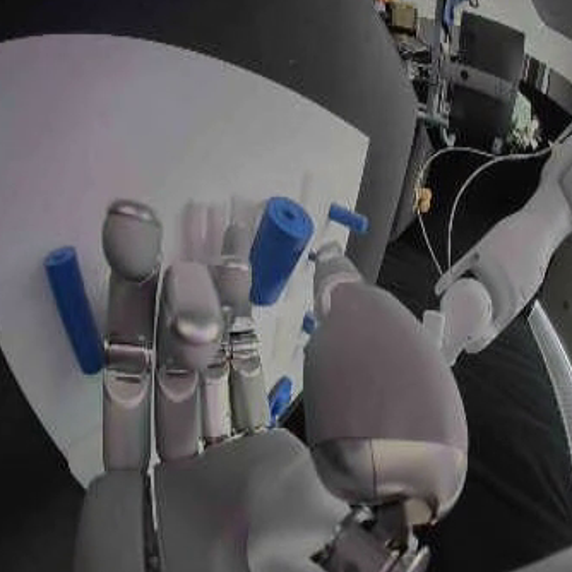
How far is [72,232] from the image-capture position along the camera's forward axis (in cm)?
7.4

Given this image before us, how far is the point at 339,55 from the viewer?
187 millimetres

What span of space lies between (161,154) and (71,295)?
69 mm

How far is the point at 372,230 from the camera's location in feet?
1.553

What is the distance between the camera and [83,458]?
100 mm

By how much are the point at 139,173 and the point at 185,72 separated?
1.91 inches

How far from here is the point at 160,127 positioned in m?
0.093

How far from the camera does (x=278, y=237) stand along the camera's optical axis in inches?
5.62

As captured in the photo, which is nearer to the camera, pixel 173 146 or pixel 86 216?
pixel 86 216

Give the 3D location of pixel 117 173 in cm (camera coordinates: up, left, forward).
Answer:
(4.3, 7.7, 8.4)

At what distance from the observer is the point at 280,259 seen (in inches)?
5.94

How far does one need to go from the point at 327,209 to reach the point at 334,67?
0.124 m

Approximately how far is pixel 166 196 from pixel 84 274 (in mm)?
54

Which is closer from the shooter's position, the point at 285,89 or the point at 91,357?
the point at 91,357

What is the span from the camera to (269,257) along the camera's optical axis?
0.150 metres

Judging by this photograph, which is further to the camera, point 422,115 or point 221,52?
point 422,115

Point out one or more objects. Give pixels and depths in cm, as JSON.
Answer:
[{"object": "stubby blue cylinder", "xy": [281, 247], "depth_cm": 14.6}, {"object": "slim blue peg", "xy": [74, 309], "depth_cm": 7.1}]

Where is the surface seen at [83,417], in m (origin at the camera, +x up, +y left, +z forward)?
(-0.064, 0.125, 0.097)
